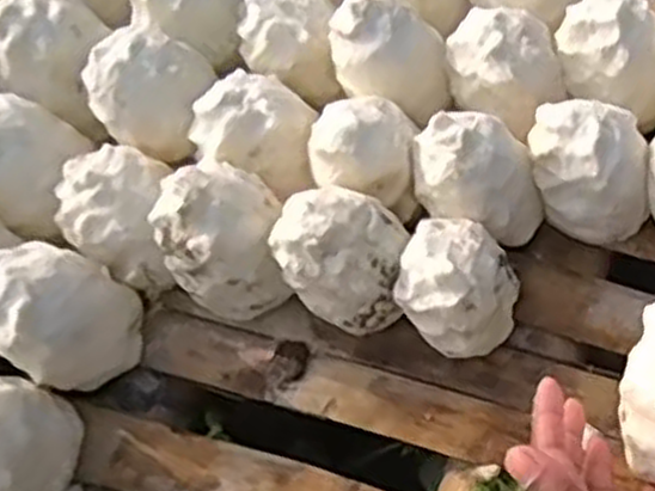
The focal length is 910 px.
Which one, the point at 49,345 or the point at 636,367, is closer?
the point at 636,367

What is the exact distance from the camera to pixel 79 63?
742 mm

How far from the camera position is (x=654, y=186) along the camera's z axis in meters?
0.63

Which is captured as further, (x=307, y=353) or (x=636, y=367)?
(x=307, y=353)

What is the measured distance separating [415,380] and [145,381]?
20.3cm

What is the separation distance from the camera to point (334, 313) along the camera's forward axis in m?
0.65

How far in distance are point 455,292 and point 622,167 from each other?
15.2 centimetres

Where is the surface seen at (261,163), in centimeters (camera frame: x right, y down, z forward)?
(-4.0, -5.7, 68.6)

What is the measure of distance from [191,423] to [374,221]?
0.22m

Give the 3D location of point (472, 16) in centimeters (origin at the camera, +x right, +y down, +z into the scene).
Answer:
(11.0, -17.1, 68.3)

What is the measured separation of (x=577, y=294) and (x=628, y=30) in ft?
0.66

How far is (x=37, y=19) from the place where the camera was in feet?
2.42

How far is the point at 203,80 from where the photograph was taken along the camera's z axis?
712mm

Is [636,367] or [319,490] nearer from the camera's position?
[636,367]

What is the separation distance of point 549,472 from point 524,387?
0.29m

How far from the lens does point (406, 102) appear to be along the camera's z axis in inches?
27.21

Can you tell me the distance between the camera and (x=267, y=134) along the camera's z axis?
67.9cm

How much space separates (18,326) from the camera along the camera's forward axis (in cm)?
64.9

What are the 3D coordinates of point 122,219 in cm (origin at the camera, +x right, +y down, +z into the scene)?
(-13.1, -1.6, 69.1)

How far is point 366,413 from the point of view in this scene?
2.215 feet

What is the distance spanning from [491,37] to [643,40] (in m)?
0.11
